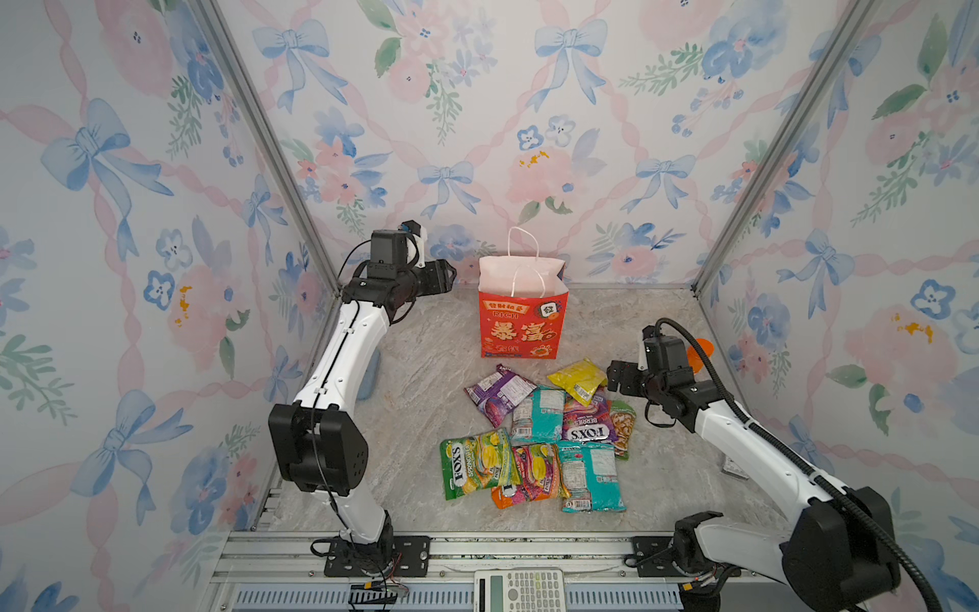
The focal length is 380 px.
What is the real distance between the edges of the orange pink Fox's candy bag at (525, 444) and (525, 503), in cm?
12.2
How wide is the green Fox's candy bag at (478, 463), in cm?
16.3
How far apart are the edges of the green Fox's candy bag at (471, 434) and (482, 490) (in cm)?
12.3
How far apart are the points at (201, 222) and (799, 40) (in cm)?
120.5
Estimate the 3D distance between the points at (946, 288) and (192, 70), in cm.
129.8
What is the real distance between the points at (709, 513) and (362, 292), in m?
0.706
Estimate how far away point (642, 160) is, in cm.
95.3
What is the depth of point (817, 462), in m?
0.809
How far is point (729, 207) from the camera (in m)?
1.050
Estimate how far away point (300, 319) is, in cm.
107.1
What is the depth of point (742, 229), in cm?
105.7
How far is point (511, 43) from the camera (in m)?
0.775
